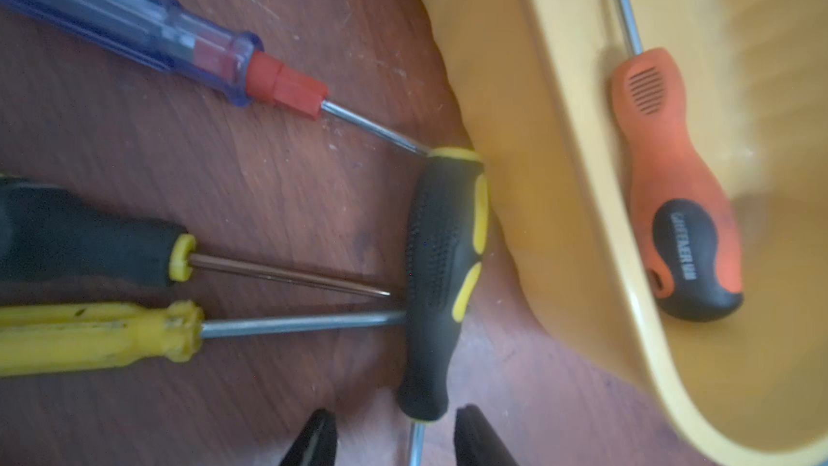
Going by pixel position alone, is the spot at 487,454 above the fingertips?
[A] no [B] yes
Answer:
[A]
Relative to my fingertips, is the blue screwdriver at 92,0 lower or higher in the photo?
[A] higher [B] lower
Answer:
[A]
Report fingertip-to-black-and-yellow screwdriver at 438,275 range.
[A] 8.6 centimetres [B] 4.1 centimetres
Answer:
[B]
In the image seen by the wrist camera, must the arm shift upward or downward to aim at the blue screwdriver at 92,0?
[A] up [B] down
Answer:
[A]
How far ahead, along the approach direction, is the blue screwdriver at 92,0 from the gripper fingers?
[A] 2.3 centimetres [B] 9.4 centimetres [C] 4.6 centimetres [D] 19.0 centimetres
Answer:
[C]
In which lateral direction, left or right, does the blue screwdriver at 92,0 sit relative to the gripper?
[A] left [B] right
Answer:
[A]
